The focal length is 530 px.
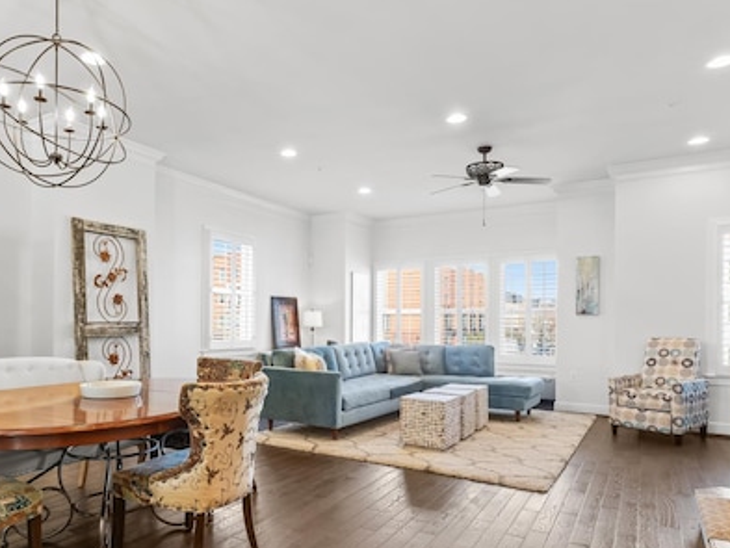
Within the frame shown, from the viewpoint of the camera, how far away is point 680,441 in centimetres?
557

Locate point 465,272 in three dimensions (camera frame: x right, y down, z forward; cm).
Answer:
(157, -1, 887)

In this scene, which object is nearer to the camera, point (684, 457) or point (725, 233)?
point (684, 457)

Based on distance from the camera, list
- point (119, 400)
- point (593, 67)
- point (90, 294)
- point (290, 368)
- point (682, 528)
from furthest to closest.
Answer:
point (290, 368) > point (90, 294) > point (593, 67) > point (682, 528) > point (119, 400)

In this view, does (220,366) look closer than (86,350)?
Yes

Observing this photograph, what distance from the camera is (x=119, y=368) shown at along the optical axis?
5036 millimetres

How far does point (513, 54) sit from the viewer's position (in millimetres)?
3802

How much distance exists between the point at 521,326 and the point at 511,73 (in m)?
4.98

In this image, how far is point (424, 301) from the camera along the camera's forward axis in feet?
29.7

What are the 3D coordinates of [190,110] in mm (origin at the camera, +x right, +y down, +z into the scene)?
(-1525, -1404, 4484)

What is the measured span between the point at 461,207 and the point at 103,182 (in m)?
5.43

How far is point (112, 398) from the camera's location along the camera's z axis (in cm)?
268

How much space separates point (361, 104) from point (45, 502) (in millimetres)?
3824

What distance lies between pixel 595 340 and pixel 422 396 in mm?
3100

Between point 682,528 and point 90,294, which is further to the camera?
point 90,294

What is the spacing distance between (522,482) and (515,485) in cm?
8

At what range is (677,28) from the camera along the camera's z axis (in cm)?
359

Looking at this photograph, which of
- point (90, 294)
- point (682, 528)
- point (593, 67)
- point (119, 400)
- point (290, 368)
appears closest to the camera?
point (119, 400)

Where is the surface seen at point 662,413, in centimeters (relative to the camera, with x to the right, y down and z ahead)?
(289, 139, 556)

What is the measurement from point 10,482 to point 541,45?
3951 millimetres

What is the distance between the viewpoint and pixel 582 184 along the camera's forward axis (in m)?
7.38

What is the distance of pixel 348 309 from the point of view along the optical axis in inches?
342

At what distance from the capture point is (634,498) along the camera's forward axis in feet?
12.5
